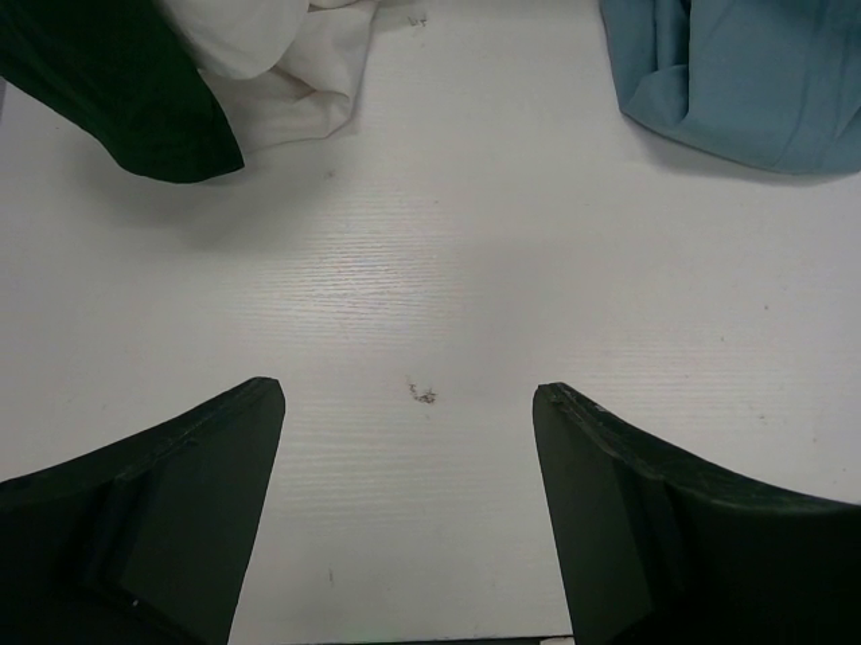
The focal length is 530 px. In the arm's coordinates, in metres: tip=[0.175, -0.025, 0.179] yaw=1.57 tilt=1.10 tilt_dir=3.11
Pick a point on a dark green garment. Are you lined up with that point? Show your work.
Dark green garment: pixel (102, 61)
Where the gripper would land if lowered vertically: (400, 421)
Gap right in the picture ≈ -0.132 m
Gap up in the picture ≈ 0.145 m
Picture right, in the arm's axes = (cos(yaw), sin(yaw)) = (cos(1.57), sin(1.57)) = (0.001, 1.000)
Picture up, in the arm's axes = (-sin(yaw), cos(yaw)) = (-1.000, 0.001)
Move = gap right × picture right + gap up × picture up = -0.132 × (0.001, 1.000) + 0.145 × (-1.000, 0.001) = (-0.145, -0.132) m
Target = tip + move = (0.175, -0.025) + (-0.145, -0.132) = (0.030, -0.157) m
Distance to move = √((-0.145)² + (-0.132)²) = 0.196 m
Lined up (within 0.02 m)? 0.196 ≥ 0.02, so no
